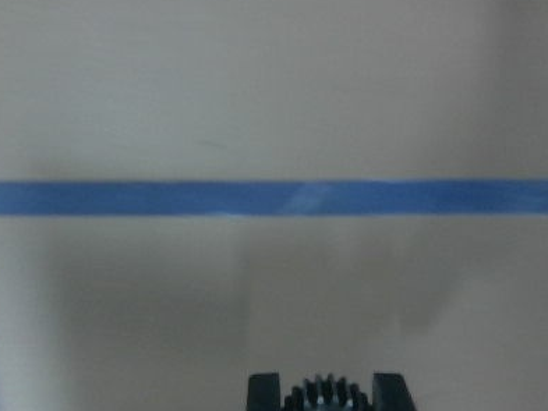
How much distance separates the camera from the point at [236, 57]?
around 180 millimetres
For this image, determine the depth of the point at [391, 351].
around 201 millimetres
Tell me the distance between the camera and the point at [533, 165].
around 184 millimetres
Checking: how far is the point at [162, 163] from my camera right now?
around 188 millimetres
